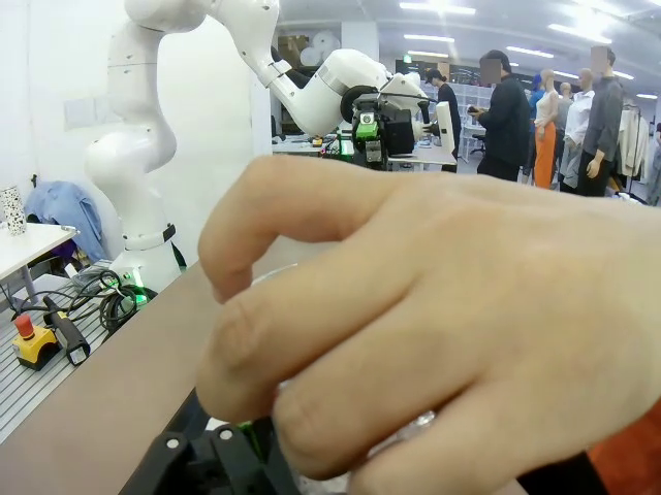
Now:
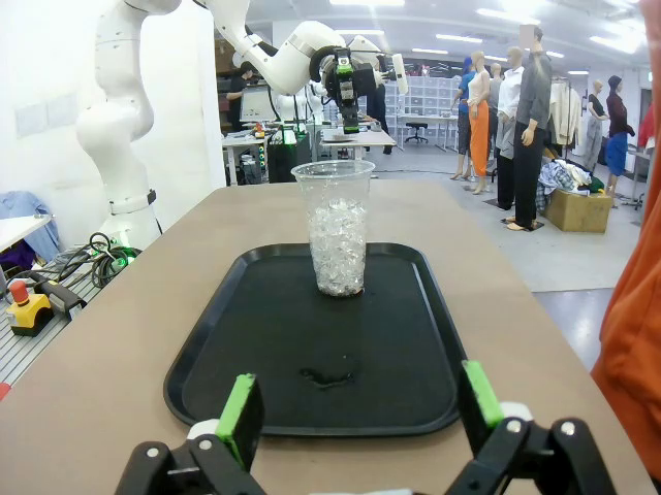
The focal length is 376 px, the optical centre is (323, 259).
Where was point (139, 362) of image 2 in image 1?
[94, 472]
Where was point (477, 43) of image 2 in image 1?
[548, 58]
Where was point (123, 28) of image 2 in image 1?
[135, 51]
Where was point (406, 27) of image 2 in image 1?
[476, 36]
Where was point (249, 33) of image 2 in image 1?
[276, 60]
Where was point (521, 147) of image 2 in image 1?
[585, 179]
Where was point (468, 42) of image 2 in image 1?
[539, 57]
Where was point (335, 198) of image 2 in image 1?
hidden
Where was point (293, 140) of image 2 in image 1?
[350, 151]
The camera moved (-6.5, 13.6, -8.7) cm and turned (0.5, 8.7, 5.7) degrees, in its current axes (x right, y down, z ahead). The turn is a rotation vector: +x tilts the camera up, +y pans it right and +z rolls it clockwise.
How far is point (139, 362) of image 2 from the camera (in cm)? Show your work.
Match in image 1: (94, 472)
Lens distortion: too large to triangulate
Depth by eye ≈ 33.0 cm
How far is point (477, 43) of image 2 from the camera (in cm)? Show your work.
Match in image 1: (548, 58)
Lens distortion: too large to triangulate
Depth by eye ≈ 457.5 cm
